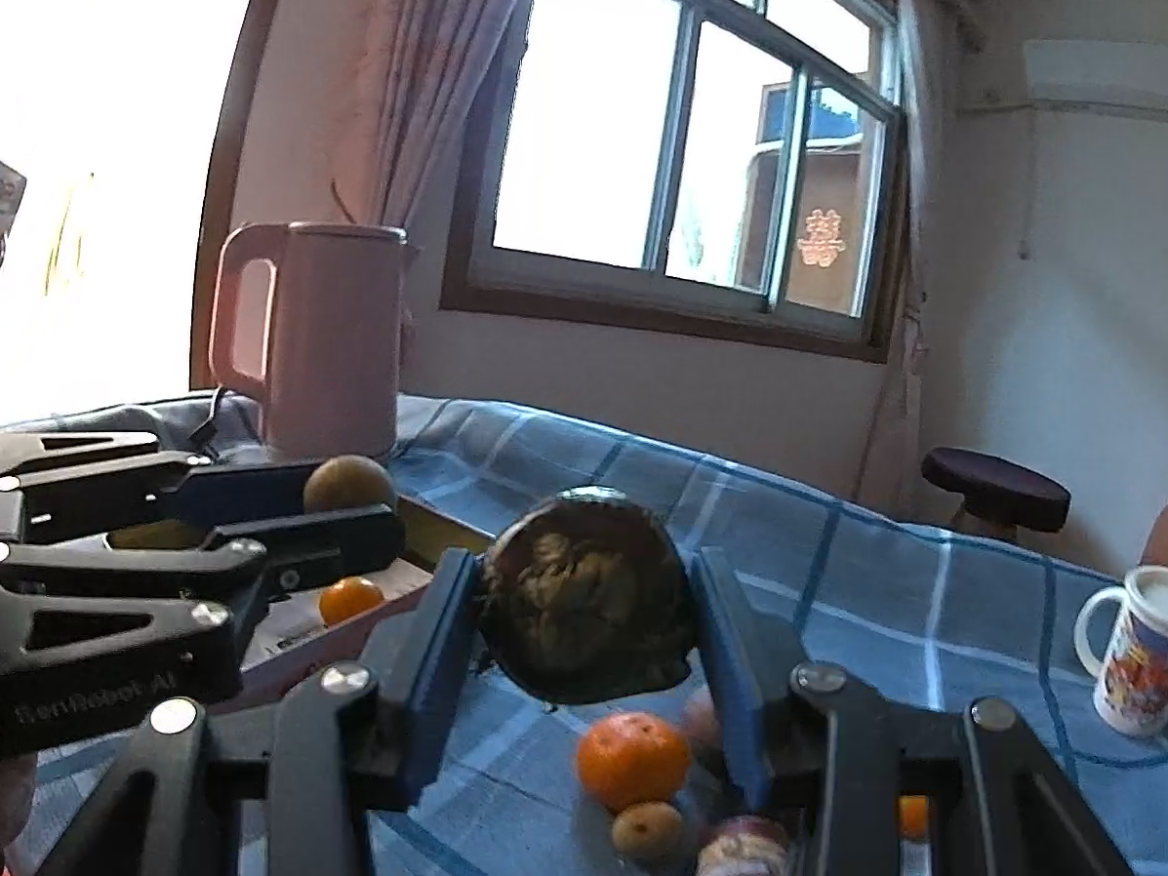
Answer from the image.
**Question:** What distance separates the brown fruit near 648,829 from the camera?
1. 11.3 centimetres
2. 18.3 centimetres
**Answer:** 2

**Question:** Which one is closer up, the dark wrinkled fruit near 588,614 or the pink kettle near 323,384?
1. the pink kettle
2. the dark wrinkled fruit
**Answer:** 2

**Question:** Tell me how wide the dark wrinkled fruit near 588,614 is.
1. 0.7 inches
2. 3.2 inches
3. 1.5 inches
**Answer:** 3

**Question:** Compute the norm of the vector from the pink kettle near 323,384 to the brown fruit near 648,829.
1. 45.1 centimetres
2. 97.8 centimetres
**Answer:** 1

